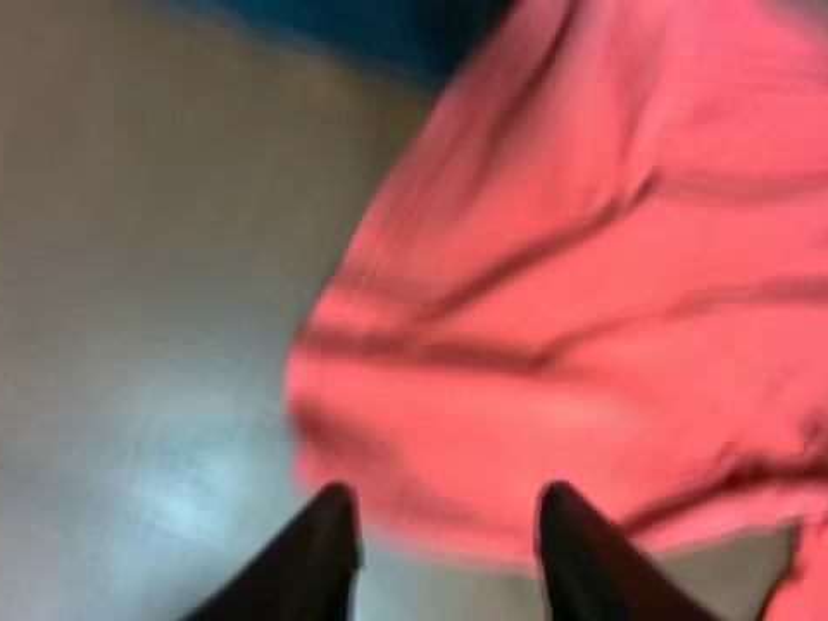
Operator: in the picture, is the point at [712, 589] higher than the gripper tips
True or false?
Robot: false
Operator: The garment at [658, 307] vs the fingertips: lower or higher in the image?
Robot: higher
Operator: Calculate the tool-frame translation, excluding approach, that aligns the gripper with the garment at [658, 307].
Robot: 0.133 metres right; 0.083 metres down
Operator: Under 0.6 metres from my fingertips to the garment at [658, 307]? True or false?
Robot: true
